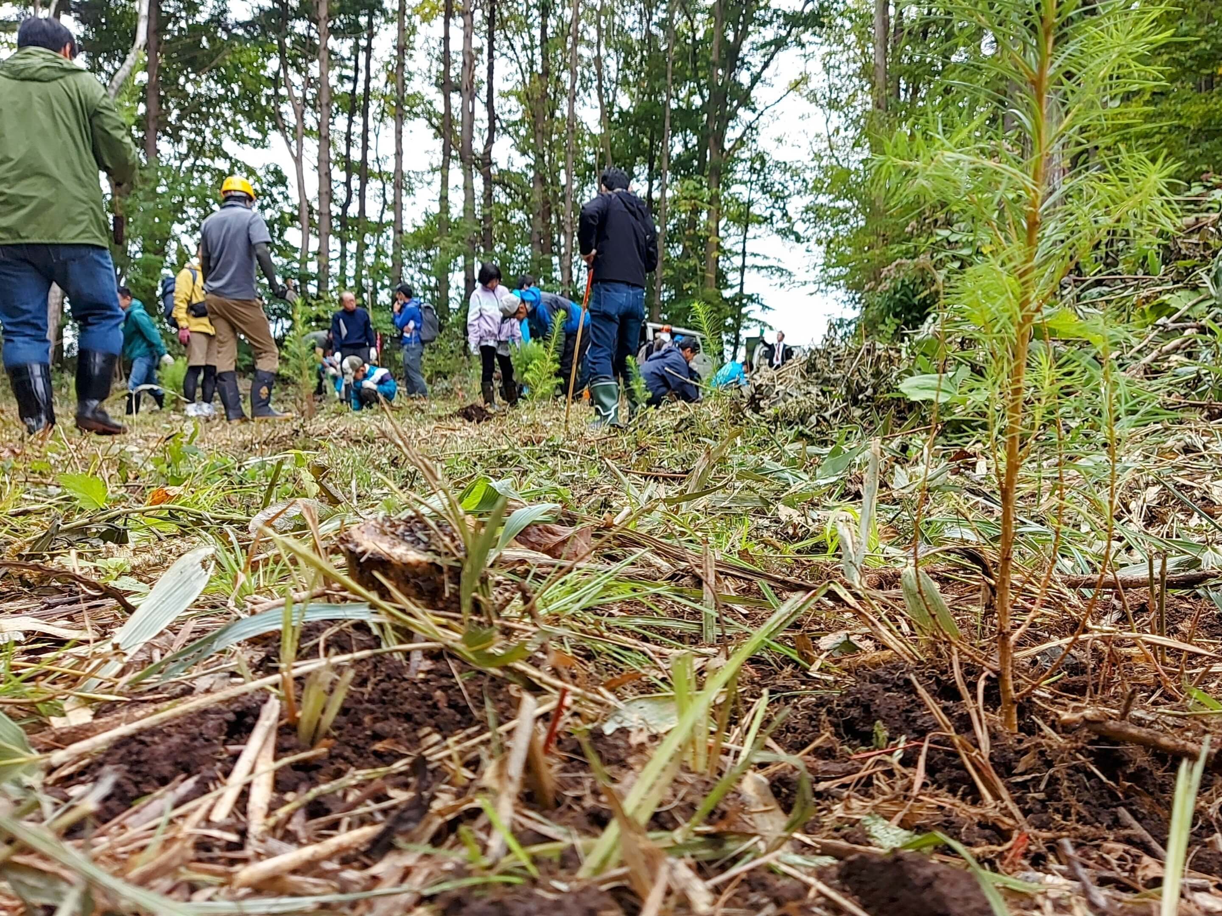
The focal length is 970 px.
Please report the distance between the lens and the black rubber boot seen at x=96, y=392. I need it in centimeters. 441.8
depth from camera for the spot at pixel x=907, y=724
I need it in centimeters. 172.9
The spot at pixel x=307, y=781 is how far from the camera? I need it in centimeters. 152.3
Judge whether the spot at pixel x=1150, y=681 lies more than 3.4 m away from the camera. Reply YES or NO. NO
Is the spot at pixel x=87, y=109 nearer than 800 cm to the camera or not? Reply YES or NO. YES
